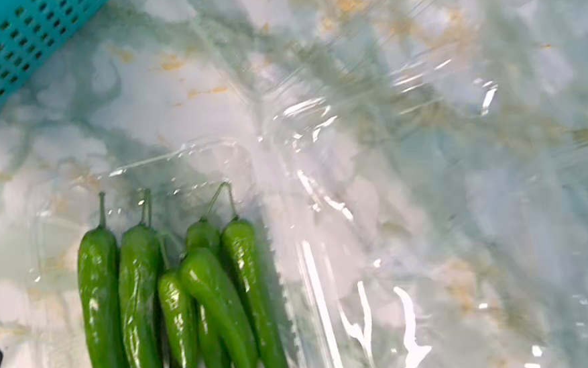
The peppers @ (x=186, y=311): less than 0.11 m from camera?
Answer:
No.
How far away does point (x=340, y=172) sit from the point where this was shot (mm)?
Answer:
312 mm.
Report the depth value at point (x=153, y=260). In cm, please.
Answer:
26.2 cm.
